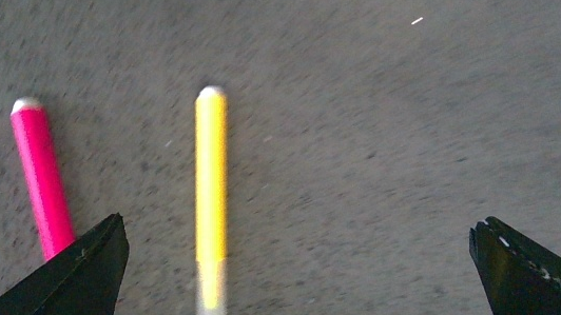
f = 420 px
Which is closer to the gripper's fingertips, the yellow marker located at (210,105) or the pink pen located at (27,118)?
Options: the yellow marker | the pink pen
the yellow marker
